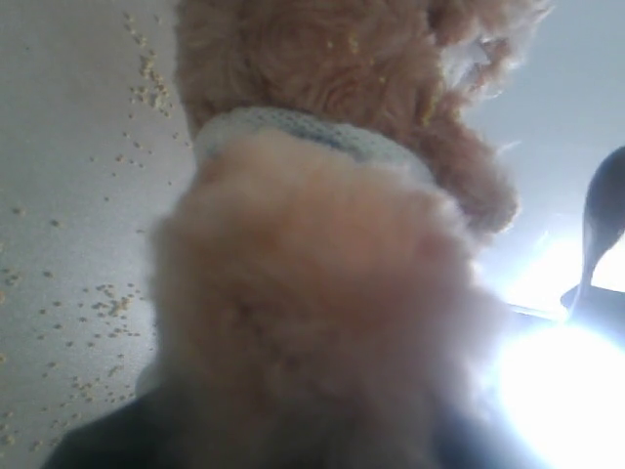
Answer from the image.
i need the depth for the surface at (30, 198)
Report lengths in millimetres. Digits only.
156
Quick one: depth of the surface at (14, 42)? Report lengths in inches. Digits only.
5.6
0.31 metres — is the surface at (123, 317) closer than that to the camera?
yep
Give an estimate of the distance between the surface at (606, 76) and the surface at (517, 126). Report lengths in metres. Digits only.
0.173
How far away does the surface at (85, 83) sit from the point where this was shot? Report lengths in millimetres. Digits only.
169
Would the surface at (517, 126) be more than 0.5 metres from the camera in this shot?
yep
